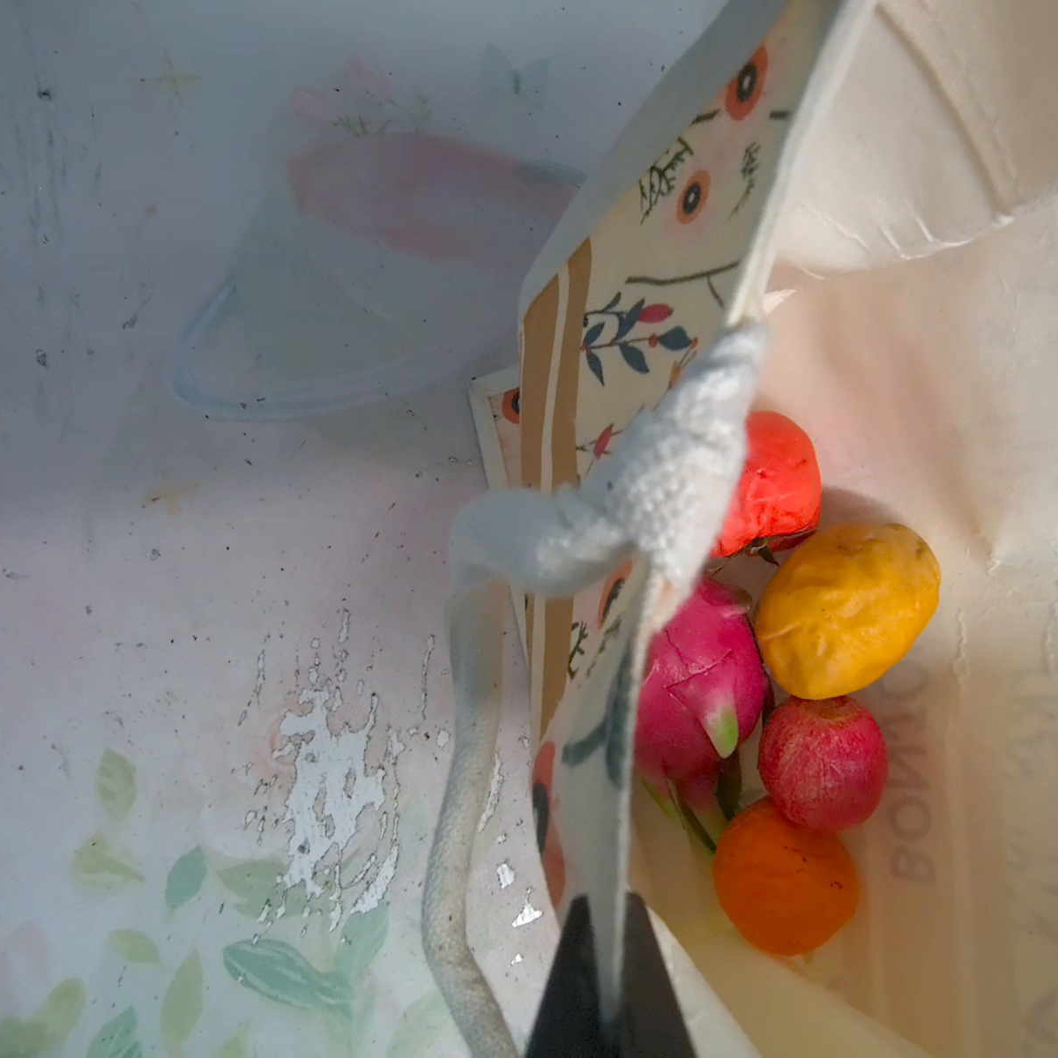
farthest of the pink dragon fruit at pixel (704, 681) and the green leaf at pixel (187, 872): green leaf
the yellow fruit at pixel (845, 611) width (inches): 3.2
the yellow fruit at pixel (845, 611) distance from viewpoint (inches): 9.4
